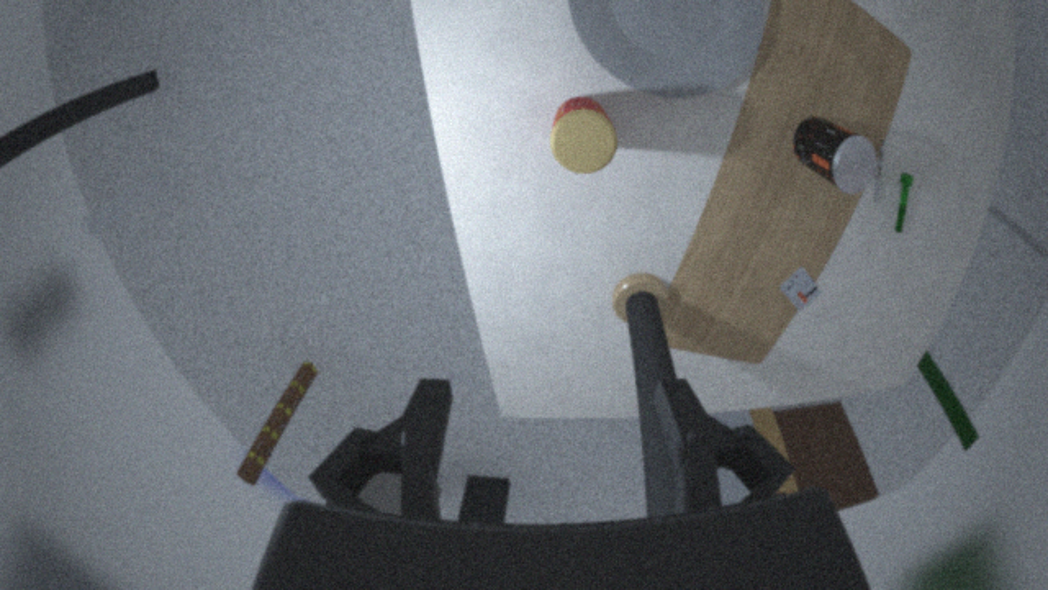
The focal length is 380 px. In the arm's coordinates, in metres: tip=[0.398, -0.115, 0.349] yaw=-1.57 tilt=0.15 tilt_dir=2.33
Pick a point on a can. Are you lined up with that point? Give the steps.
Can: at (583, 136)
Where the gripper would land: (568, 149)
Offset right in the image ≈ 0.013 m
Offset up in the image ≈ 0.014 m
Image right, in the arm's axes = (cos(yaw), sin(yaw)) = (cos(-1.57), sin(-1.57)) = (0.001, -1.000)
Image up, in the arm's axes = (-sin(yaw), cos(yaw)) = (1.000, 0.001)
Move = offset right × image right + offset up × image up = 0.013 × (0.001, -1.000) + 0.014 × (1.000, 0.001) = (0.014, -0.013) m
New position = tip + move = (0.398, -0.115) + (0.014, -0.013) = (0.412, -0.128) m
Distance to move = √(0.014² + (-0.013)²) = 0.019 m
Lined up (within 0.02 m)? 0.019 < 0.02, so yes
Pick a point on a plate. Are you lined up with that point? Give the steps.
Plate: at (670, 41)
Where the gripper would land: (568, 149)
Offset right in the image ≈ 0.116 m
Offset up in the image ≈ 0.123 m
Image right, in the arm's axes = (cos(yaw), sin(yaw)) = (cos(-1.57), sin(-1.57)) = (0.001, -1.000)
Image up, in the arm's axes = (-sin(yaw), cos(yaw)) = (1.000, 0.001)
Move = offset right × image right + offset up × image up = 0.116 × (0.001, -1.000) + 0.123 × (1.000, 0.001) = (0.123, -0.116) m
New position = tip + move = (0.398, -0.115) + (0.123, -0.116) = (0.521, -0.231) m
Distance to move = √(0.123² + (-0.116)²) = 0.169 m
Lined up (within 0.02 m)? 0.169 ≥ 0.02, so no
